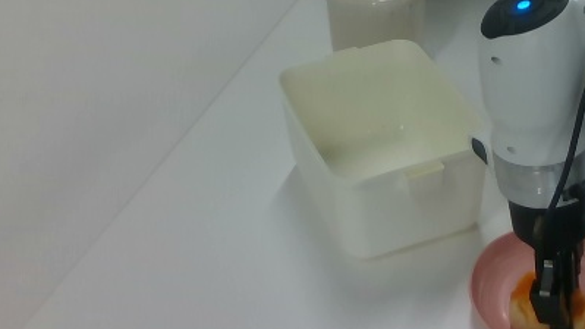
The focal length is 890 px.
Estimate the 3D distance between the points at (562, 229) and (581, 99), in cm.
13.2
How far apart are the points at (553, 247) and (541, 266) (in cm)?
2.7
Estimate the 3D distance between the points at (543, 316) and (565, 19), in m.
0.292
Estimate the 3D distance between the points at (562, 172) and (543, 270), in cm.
11.8
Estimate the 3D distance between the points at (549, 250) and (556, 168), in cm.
9.9
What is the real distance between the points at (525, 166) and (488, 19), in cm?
12.8
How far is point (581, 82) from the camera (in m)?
0.707
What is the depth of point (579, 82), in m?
0.705
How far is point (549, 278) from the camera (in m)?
0.803
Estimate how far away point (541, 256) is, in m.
0.803
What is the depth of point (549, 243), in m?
0.791
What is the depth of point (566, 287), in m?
0.835
